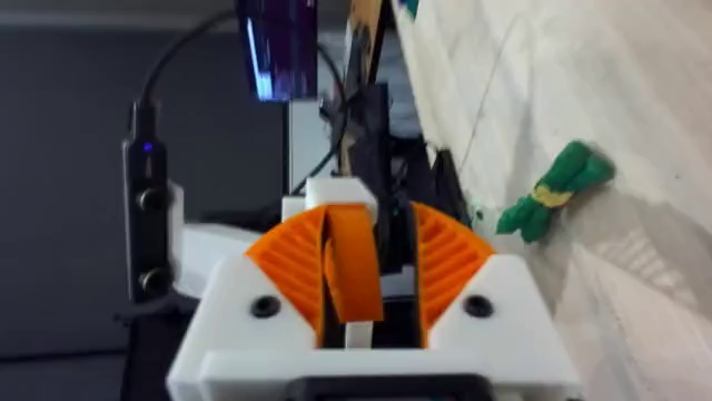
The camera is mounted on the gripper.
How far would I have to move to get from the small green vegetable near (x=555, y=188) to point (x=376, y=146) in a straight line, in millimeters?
Roughly 541 millimeters

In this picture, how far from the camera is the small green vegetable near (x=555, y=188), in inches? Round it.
Roughly 10 inches

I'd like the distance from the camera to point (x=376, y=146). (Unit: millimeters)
Roughly 785 millimeters

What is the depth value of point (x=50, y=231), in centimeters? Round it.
Roughly 237 centimeters

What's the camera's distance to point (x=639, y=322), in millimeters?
Roughly 222 millimeters

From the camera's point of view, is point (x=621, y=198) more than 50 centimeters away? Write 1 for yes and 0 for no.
0

